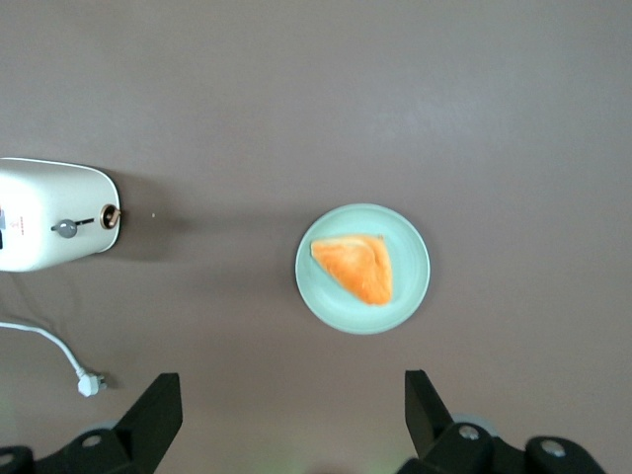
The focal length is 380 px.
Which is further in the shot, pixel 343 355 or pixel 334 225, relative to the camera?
pixel 343 355

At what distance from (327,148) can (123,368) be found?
1.722ft

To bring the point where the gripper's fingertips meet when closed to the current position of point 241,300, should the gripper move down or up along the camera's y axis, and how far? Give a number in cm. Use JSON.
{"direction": "down", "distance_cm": 4.9}

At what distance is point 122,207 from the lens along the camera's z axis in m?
0.61

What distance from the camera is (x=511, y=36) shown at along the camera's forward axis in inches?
19.85

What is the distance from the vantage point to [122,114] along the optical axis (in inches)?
22.88

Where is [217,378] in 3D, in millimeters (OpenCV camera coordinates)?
(-177, 244, 655)

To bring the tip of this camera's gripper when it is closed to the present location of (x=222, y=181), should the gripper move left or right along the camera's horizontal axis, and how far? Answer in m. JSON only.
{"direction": "left", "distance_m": 0.140}

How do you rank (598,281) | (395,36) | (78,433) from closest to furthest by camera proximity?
(395,36) → (598,281) → (78,433)

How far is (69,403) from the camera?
700mm

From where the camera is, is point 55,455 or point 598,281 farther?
point 598,281

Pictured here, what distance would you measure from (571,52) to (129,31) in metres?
0.62

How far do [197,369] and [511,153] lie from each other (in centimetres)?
60.6

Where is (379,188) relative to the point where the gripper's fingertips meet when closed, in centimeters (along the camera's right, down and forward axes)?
(9.7, -12.7, 40.7)

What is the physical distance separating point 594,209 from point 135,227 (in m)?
0.70

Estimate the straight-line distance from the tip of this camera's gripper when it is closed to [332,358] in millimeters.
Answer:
493

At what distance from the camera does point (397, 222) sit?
559 mm

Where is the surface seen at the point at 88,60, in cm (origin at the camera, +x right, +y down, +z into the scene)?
(-35.2, -26.9, 57.1)

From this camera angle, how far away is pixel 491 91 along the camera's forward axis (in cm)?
52.0

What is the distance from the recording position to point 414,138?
1.781 ft

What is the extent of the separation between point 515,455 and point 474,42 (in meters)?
0.55

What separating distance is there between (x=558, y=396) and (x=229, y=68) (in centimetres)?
71.4

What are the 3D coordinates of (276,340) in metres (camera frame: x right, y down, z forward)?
(-0.072, 0.169, 0.628)

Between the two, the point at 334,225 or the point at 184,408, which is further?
the point at 184,408

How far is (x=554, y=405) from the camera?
0.60 meters

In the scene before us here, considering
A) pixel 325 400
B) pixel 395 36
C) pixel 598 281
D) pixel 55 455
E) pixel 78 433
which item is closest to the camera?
pixel 55 455

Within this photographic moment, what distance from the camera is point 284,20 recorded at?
20.87 inches
